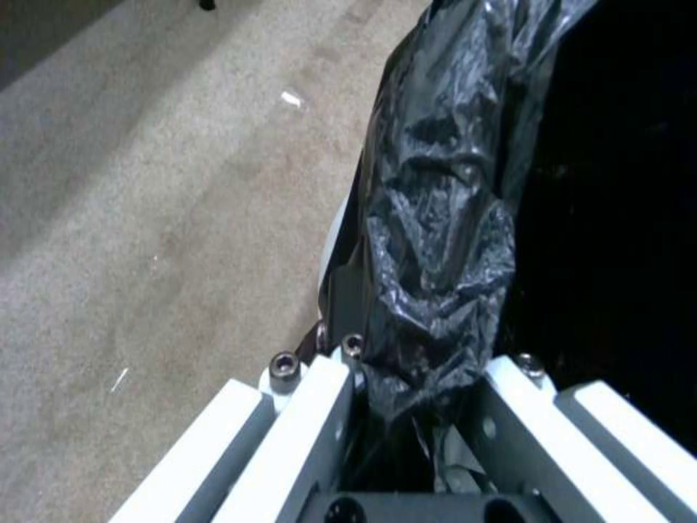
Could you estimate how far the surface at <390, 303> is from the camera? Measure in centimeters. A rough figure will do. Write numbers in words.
eight centimetres

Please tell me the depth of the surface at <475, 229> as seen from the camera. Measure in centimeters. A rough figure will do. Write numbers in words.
nine centimetres

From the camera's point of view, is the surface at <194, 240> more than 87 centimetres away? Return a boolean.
false

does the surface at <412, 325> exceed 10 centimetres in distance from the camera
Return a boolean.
false

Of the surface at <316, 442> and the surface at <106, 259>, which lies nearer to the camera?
the surface at <316, 442>

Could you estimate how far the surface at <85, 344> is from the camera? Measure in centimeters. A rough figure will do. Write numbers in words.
forty centimetres

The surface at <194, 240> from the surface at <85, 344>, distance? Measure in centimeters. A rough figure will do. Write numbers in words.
fifteen centimetres

